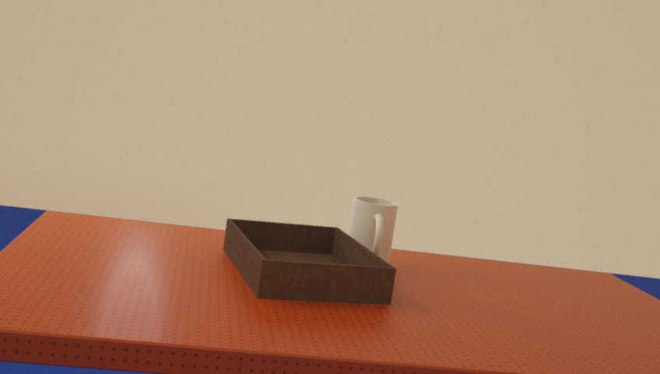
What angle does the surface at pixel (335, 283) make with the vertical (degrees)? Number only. 0
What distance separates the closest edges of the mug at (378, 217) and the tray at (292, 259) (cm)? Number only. 0.7
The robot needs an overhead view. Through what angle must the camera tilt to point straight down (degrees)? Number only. 82
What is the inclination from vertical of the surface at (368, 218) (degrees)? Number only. 0
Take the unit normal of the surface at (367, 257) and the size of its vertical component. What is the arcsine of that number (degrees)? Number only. 1
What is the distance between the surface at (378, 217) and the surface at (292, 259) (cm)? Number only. 13.4
